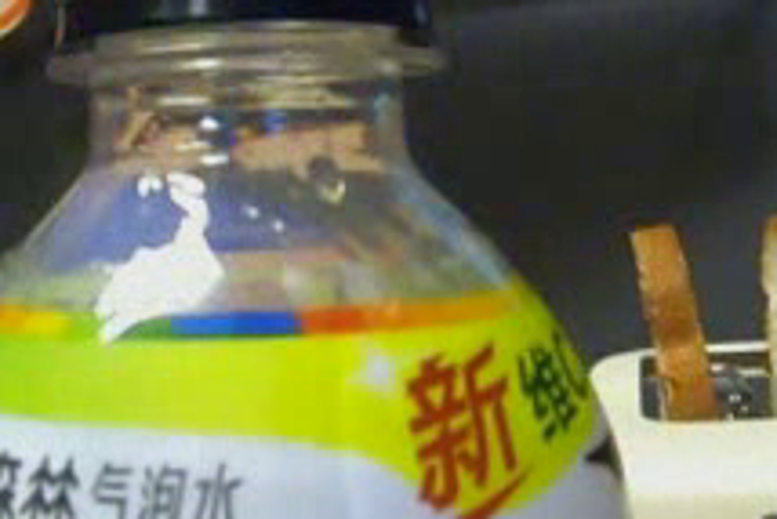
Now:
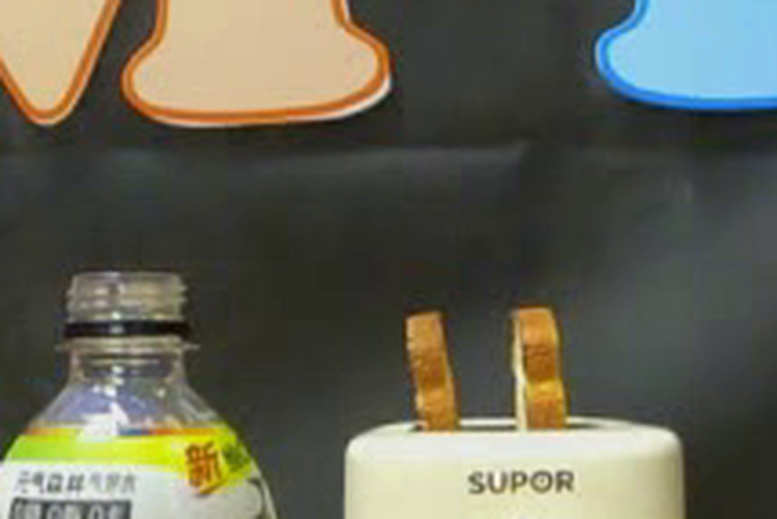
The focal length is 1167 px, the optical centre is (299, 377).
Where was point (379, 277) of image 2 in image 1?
[577, 156]
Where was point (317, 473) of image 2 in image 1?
hidden
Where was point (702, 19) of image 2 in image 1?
out of view
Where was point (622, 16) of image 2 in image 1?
out of view
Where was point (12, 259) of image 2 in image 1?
hidden
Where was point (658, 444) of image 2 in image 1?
out of view
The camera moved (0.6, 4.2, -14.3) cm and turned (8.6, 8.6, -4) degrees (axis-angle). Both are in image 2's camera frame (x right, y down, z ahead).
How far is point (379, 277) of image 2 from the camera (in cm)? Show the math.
Same point in image 1: (577, 156)
Lens distortion: too large to triangulate
Estimated depth ≈ 68.8 cm
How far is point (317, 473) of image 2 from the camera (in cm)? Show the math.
Same point in image 1: hidden, so can't triangulate
Estimated depth ≈ 69.7 cm
